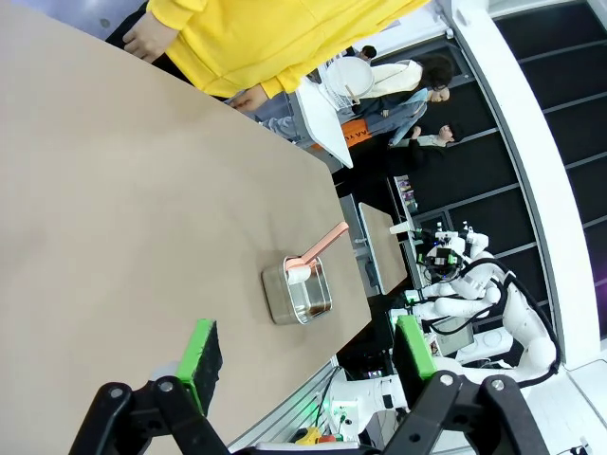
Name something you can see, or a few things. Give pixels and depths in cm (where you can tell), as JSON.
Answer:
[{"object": "pan", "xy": [297, 292]}, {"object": "table", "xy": [114, 217], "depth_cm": 36.1}]

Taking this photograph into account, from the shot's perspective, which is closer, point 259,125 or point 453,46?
point 259,125

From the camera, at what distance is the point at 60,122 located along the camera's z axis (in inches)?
12.25

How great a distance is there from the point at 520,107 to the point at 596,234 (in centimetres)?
189.5

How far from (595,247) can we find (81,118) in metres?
4.942

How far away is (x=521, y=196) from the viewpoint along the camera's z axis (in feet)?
12.177

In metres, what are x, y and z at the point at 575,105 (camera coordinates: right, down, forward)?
(3.475, -1.622, 3.187)

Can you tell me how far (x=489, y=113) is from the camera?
3.759 meters

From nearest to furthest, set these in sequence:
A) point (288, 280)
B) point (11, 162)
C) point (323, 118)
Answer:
point (11, 162), point (288, 280), point (323, 118)

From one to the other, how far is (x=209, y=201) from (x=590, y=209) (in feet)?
15.244

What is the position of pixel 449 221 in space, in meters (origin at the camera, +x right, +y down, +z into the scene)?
(1.847, -0.145, 4.087)

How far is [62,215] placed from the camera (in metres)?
0.295

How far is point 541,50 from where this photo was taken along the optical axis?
10.733ft

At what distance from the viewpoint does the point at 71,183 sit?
1.034 ft

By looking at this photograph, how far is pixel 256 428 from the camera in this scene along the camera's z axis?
2.195 feet

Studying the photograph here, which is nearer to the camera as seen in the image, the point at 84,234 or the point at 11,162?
the point at 11,162

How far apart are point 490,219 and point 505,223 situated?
21.2 cm

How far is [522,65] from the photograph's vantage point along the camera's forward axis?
3409 mm
